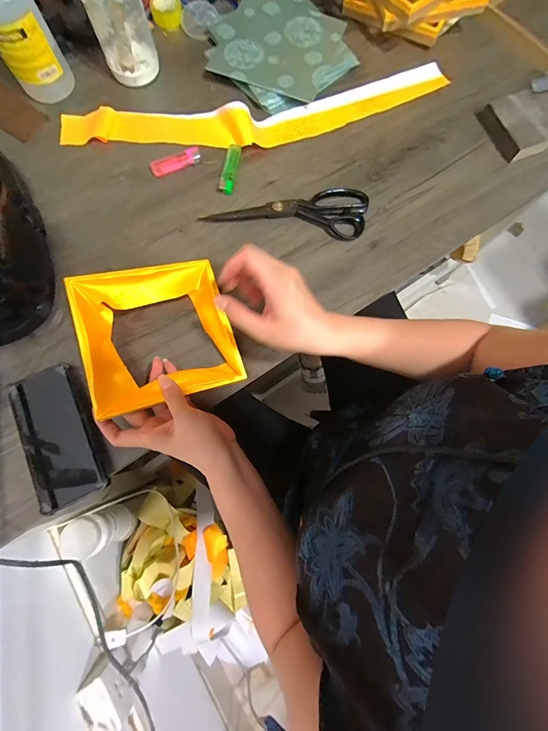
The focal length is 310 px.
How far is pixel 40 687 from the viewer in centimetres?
47.1

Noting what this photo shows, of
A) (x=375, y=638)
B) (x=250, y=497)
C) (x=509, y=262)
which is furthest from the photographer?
(x=509, y=262)

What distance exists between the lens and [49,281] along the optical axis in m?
0.417

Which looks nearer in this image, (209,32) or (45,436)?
(209,32)

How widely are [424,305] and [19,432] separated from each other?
1.293 m

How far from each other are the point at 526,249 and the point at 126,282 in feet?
5.147

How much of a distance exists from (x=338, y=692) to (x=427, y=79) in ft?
2.651

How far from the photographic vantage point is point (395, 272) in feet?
1.476

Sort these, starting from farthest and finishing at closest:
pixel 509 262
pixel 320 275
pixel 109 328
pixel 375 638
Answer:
1. pixel 509 262
2. pixel 320 275
3. pixel 109 328
4. pixel 375 638

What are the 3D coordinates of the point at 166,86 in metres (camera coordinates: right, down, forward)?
(-0.176, -0.458, 0.515)

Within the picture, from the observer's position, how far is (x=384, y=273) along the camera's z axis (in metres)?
0.449

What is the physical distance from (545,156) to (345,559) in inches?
25.71

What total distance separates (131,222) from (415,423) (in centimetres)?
47.0

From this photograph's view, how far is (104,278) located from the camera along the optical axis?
14.85 inches

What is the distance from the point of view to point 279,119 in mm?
496

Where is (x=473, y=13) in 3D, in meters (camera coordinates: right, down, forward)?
(0.336, -0.592, 0.526)

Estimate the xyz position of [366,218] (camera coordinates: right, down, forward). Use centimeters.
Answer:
(14.0, -22.1, 47.1)

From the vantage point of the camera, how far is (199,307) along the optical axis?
423 millimetres

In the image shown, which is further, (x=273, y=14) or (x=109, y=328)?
(x=273, y=14)

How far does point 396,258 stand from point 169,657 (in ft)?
3.173

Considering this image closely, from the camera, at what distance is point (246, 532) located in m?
0.331

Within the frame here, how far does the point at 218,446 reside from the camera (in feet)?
1.094

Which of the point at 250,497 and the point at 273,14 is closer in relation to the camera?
the point at 250,497
